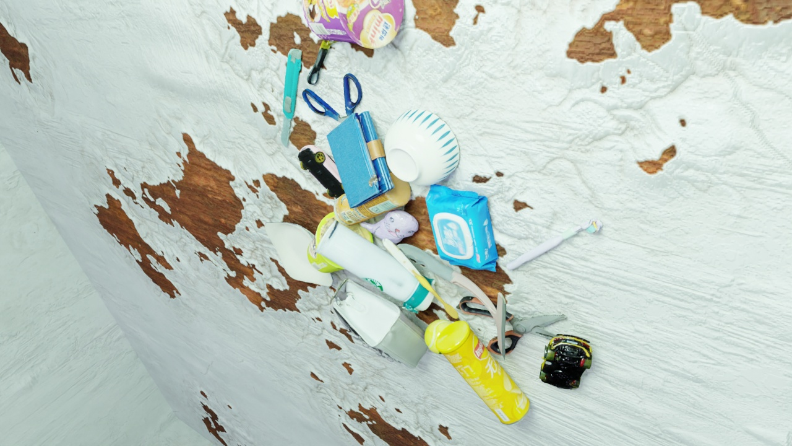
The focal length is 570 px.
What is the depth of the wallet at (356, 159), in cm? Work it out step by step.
Opposite edges: (347, 116), (373, 198)
Physical size parallel to the image plane ≈ 13.7 cm
Apparent size = √((373 − 347)² + (198 − 116)²) = 86 px
Depth = focal length × physical size ÷ apparent size = 570 × 13.7 ÷ 86 = 90.8 cm
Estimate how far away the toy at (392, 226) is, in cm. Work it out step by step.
Opposite edges: (360, 224), (418, 229)
Physical size parallel to the image plane ≈ 10.1 cm
Apparent size = √((418 − 360)² + (229 − 224)²) = 58 px
Depth = focal length × physical size ÷ apparent size = 570 × 10.1 ÷ 58 = 99.3 cm
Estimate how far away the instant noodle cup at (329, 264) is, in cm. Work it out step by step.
Opposite edges: (313, 266), (360, 224)
Physical size parallel to the image plane ≈ 12.1 cm
Apparent size = √((360 − 313)² + (266 − 224)²) = 63 px
Depth = focal length × physical size ÷ apparent size = 570 × 12.1 ÷ 63 = 109.5 cm
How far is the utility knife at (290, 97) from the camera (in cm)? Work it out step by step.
Opposite edges: (295, 48), (285, 146)
Physical size parallel to the image plane ≈ 17.1 cm
Apparent size = √((295 − 285)² + (146 − 48)²) = 99 px
Depth = focal length × physical size ÷ apparent size = 570 × 17.1 ÷ 99 = 98.5 cm
